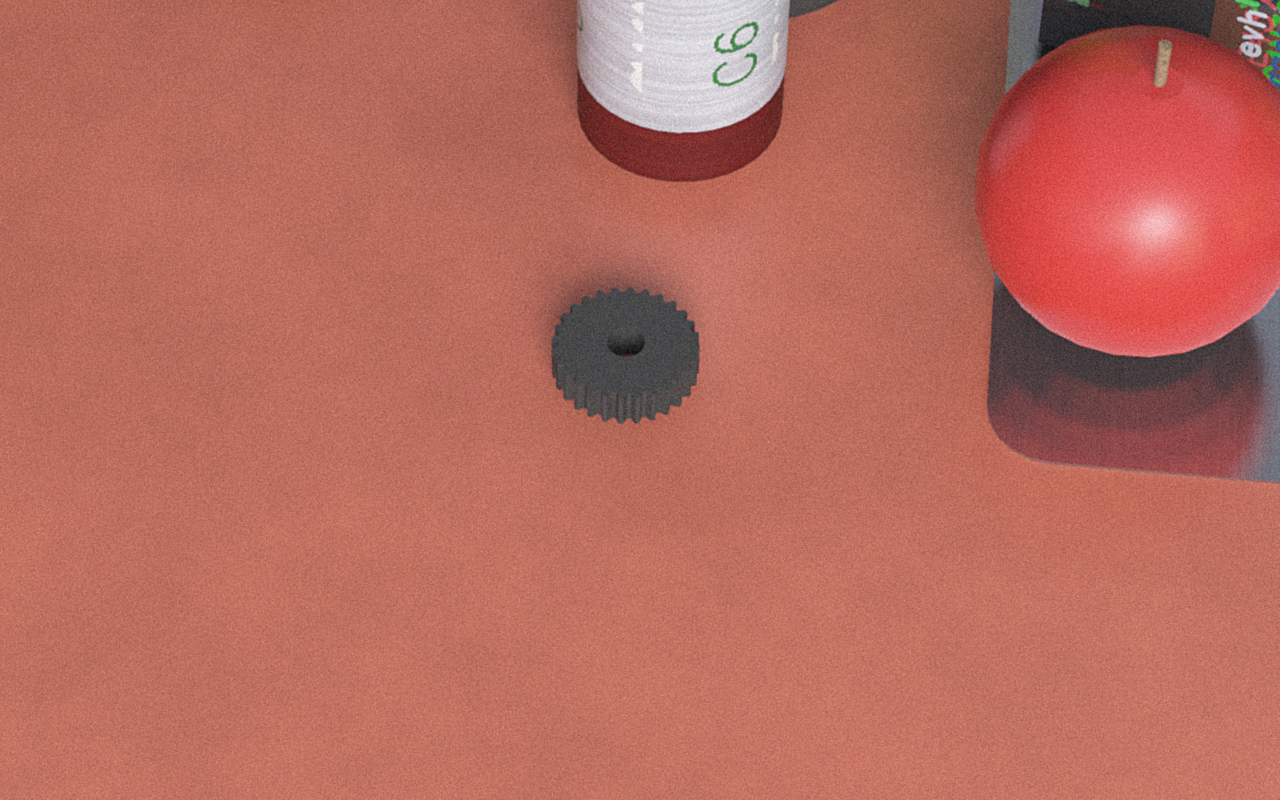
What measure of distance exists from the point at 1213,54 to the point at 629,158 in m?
0.127

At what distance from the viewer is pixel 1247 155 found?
796 millimetres

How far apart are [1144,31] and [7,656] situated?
0.250 meters

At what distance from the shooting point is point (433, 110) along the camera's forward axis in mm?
878

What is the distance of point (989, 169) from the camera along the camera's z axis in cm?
81.4

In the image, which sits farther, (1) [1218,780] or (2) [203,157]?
(2) [203,157]

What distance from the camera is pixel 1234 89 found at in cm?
80.3

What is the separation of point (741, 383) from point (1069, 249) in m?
0.074

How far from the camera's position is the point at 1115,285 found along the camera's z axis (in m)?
0.798

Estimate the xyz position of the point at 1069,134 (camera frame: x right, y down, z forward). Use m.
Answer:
(0.082, -0.051, 0.798)

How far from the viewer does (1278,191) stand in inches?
31.53

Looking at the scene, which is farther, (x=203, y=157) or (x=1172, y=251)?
(x=203, y=157)

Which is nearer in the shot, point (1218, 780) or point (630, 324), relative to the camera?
point (1218, 780)

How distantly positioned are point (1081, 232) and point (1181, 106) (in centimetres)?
3.1

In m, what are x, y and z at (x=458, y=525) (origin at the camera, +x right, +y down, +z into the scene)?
(-0.035, 0.024, 0.806)

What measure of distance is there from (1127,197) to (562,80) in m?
0.146

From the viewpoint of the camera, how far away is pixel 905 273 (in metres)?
0.850

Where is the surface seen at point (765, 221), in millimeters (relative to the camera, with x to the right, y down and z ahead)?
(26, -37, 859)

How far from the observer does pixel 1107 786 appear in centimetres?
76.9

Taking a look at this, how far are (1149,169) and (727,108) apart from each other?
0.329 feet

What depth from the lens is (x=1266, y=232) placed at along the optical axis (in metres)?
0.800
